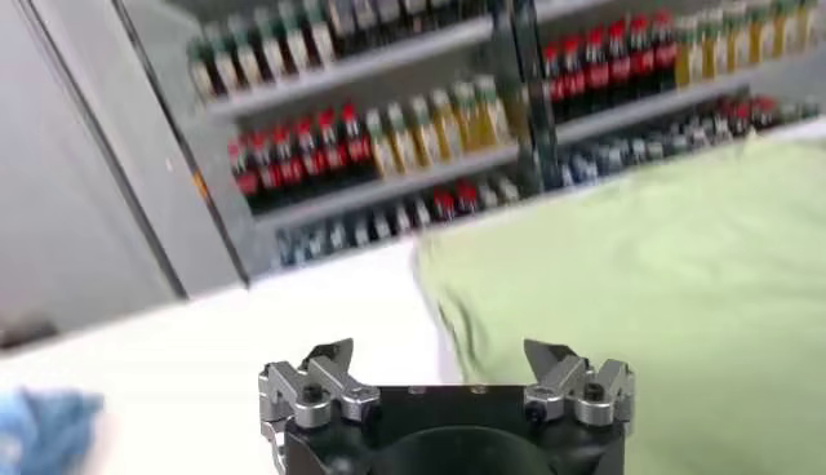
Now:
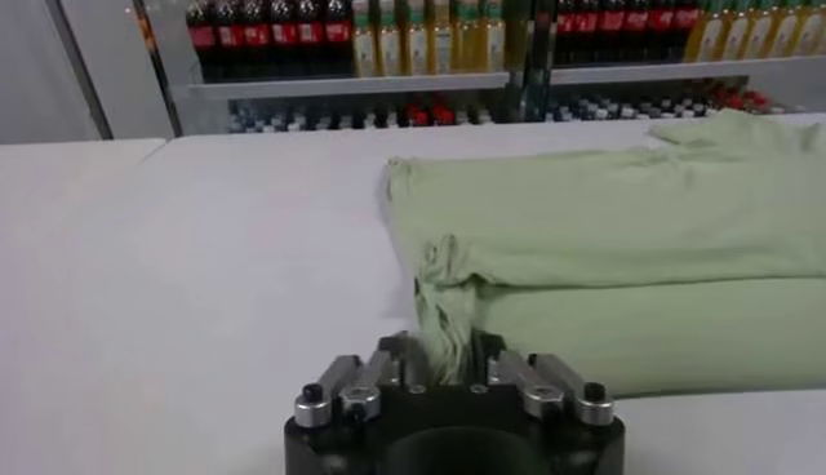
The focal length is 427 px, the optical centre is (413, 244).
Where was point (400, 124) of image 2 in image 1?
[430, 210]
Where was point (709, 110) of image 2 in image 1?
[718, 123]
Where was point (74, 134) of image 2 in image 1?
[149, 288]
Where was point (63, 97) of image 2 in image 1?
[139, 258]
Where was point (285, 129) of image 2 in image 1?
[330, 242]
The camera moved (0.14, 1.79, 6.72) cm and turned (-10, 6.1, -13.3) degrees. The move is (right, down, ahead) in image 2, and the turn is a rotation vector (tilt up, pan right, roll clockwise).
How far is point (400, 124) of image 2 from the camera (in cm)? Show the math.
In image 1: (430, 210)
Lens distortion: small
With the camera's turn undone = (430, 210) rotated by (10, -6.1, 13.3) degrees = (401, 133)
Parallax in y = 133 - 124 = 9 px, too small to triangulate
Depth: about 134.1 cm
